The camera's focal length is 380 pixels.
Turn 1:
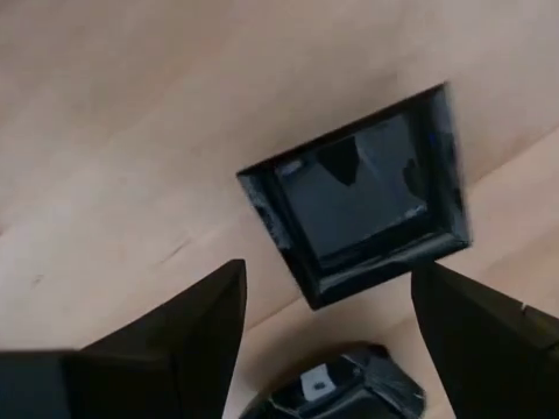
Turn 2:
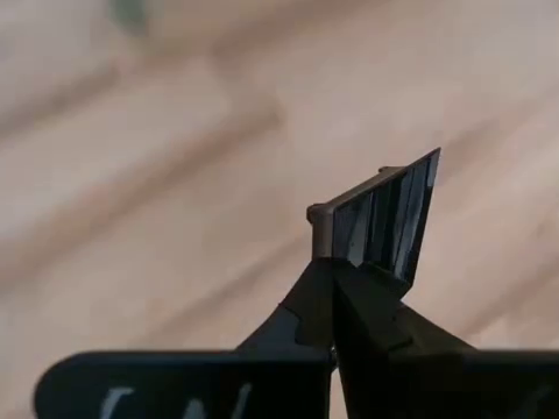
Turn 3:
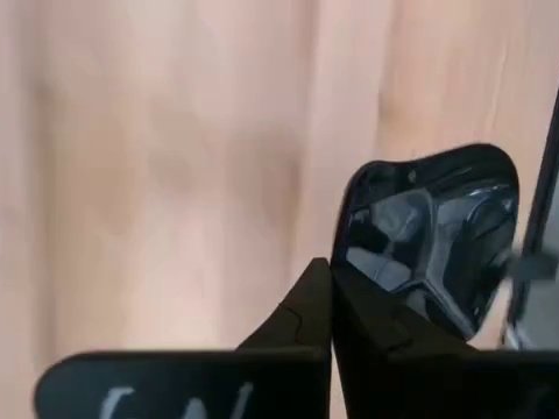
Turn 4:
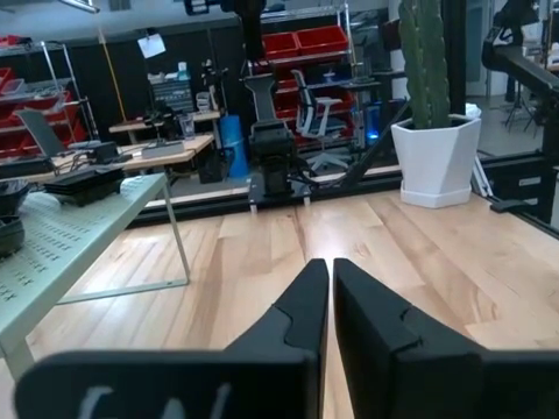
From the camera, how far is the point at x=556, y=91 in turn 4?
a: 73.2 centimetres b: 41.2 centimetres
a
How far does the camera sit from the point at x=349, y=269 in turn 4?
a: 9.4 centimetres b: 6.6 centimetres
a
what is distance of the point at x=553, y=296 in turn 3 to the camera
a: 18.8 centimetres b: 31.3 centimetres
b
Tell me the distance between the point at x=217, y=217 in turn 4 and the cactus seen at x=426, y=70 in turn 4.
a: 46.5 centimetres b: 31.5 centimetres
a
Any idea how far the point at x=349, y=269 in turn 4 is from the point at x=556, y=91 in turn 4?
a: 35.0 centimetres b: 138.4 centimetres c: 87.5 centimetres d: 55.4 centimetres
c
